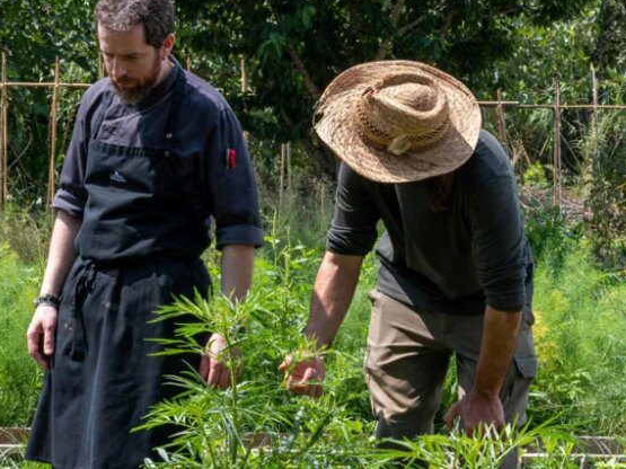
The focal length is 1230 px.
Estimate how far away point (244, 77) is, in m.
10.48
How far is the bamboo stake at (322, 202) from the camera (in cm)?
907.8
